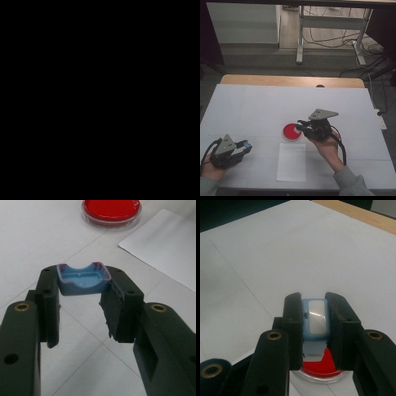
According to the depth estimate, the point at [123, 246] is 217 mm from the camera.
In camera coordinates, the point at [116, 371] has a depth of 137 mm.
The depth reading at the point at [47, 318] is 82 mm.
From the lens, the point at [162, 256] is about 214 mm away.
